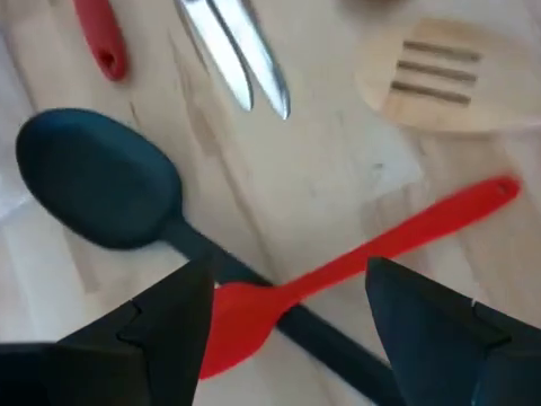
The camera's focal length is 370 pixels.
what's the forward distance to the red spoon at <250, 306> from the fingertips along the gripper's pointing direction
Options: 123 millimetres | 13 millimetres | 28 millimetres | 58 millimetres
58 millimetres
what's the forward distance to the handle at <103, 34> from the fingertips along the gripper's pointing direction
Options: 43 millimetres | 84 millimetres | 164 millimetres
164 millimetres
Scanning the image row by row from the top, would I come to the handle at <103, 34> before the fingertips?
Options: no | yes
yes
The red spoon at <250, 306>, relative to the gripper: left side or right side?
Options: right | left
left
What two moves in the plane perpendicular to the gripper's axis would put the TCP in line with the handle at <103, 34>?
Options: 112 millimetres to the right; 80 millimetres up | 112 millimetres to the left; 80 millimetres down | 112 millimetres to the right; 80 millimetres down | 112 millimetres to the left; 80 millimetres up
112 millimetres to the left; 80 millimetres up
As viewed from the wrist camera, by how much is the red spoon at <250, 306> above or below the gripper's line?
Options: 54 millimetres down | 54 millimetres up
54 millimetres down
